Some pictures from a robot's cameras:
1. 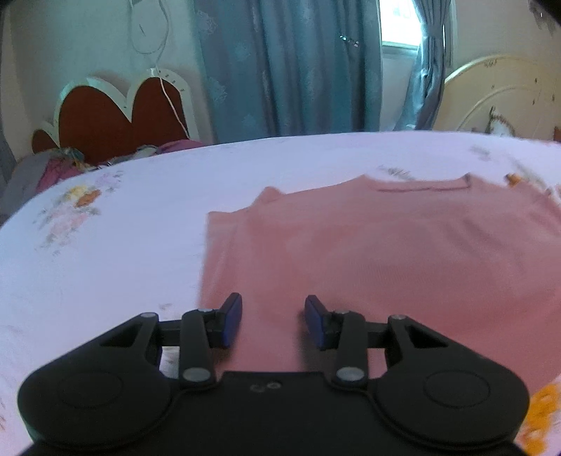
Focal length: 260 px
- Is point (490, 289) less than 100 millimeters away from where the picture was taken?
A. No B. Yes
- A
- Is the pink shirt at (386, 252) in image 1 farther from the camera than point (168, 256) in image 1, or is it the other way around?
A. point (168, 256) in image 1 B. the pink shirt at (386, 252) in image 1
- A
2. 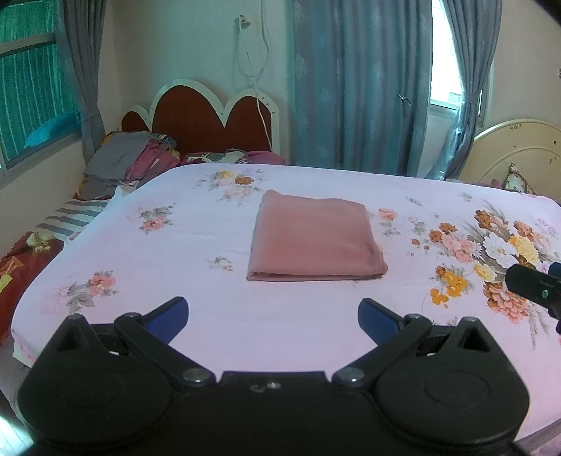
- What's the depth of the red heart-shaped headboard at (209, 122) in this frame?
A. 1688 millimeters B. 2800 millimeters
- A
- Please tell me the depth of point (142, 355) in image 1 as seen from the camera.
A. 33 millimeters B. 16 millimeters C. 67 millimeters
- C
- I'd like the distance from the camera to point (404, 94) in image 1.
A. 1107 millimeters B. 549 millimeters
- A
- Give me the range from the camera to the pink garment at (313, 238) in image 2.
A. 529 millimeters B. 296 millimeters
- A
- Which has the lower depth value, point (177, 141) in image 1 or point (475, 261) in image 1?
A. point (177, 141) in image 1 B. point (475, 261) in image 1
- B
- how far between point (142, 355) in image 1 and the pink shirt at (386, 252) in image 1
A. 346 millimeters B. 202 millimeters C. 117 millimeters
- B
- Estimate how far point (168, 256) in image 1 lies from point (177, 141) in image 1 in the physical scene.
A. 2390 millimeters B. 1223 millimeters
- B
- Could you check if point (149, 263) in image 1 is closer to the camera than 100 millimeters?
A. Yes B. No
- B
